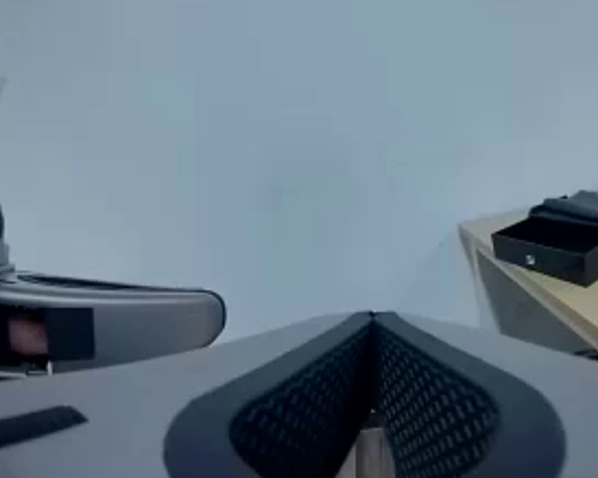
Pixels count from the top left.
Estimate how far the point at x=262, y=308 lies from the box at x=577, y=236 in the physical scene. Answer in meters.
Just about 0.948 meters.
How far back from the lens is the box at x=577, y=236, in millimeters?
I'd say 513 millimeters.
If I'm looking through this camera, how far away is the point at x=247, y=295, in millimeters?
Around 1164 millimeters.
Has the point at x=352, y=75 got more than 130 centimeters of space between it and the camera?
No
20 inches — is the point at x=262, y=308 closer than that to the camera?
No
